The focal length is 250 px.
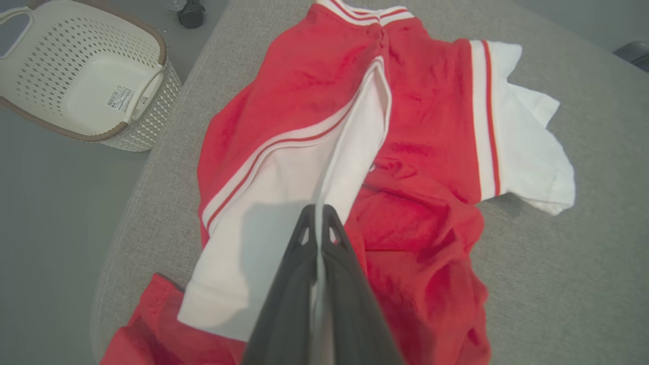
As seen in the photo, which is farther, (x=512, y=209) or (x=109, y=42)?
(x=109, y=42)

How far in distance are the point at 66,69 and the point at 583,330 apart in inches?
37.50

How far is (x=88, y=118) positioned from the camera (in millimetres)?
536

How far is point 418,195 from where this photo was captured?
0.548 ft

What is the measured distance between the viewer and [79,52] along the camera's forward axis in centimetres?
51.9

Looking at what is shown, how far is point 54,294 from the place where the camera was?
533 mm

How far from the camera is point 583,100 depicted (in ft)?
0.81

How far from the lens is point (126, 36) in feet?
1.61

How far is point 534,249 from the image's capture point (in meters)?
0.20

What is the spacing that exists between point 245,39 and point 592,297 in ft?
1.25

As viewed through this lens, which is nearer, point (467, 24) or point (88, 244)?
point (467, 24)

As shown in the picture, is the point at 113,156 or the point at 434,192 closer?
the point at 434,192

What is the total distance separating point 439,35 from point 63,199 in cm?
82.2

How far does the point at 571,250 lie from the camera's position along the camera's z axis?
0.678ft

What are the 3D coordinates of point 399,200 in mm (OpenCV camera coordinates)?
(52, 5, 172)

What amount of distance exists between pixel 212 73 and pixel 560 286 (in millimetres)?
347

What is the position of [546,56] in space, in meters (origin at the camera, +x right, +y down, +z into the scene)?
(0.242, -0.149, 0.255)
